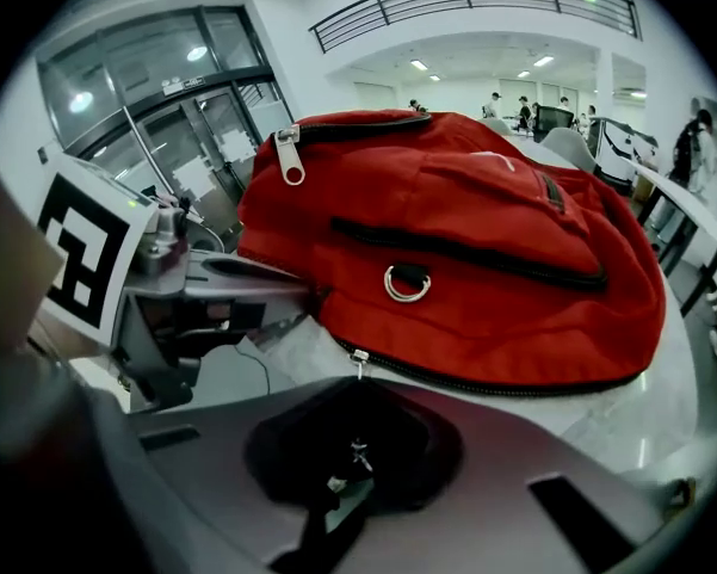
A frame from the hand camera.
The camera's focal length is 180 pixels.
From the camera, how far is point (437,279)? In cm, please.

about 11.7 cm

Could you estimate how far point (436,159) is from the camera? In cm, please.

about 10.1 cm

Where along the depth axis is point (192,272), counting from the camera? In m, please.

about 0.099 m

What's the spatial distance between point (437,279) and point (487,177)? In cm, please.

about 7.6 cm

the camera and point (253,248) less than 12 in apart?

yes

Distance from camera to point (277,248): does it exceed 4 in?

yes

